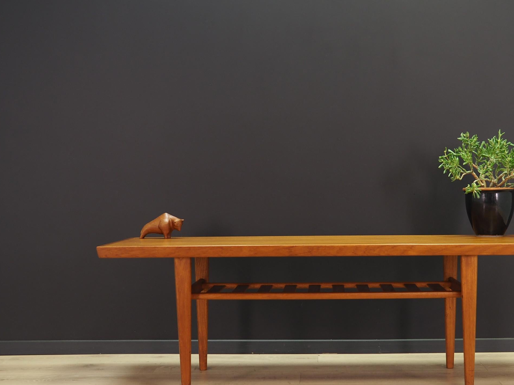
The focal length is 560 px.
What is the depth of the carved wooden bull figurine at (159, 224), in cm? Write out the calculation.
Edges: (141, 238), (176, 217)
Actual size ~ 19.5 cm
Size in the image = sqrt((176 - 141)**2 + (238 - 217)**2) = 41 px
Distance from the camera = focal length * actual size / size in the image = 560 * 19.5 / 41 = 266.3 cm
